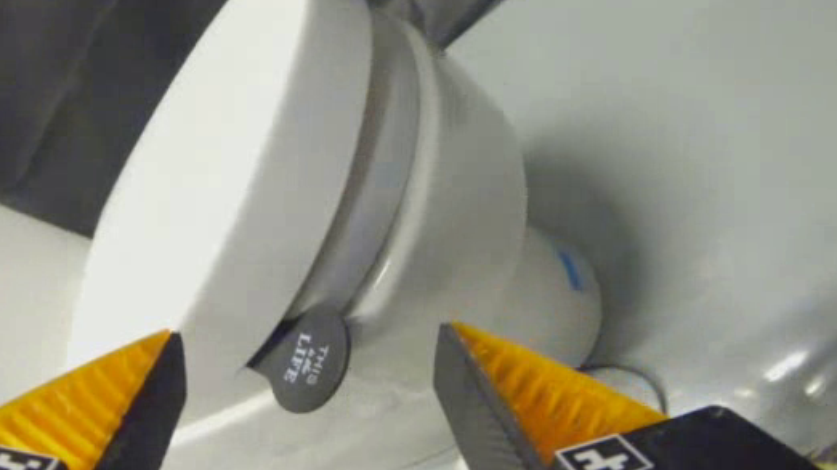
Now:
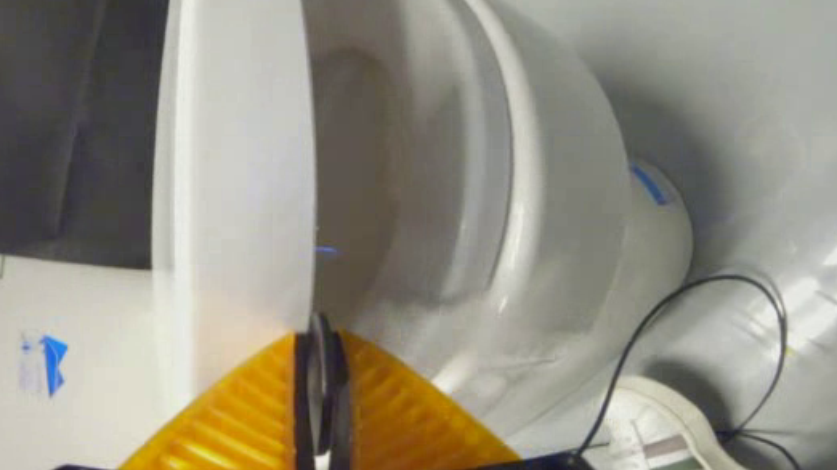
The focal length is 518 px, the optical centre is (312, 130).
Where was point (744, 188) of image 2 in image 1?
[658, 285]
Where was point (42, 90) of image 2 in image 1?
[41, 53]
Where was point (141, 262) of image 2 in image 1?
[86, 230]
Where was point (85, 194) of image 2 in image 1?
[53, 156]
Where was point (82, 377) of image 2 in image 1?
out of view
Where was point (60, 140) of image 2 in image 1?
[42, 103]
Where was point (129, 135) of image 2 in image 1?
[107, 115]
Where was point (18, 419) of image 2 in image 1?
out of view
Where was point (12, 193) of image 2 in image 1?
out of view
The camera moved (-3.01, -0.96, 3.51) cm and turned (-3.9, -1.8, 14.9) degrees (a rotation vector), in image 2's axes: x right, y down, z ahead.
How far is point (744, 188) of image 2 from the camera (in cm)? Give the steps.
Match in image 1: (658, 285)
Lens distortion: too large to triangulate
Depth ≈ 33.7 cm
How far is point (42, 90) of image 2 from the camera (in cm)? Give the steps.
Match in image 1: (41, 53)
Lens distortion: too large to triangulate
Depth ≈ 87.0 cm
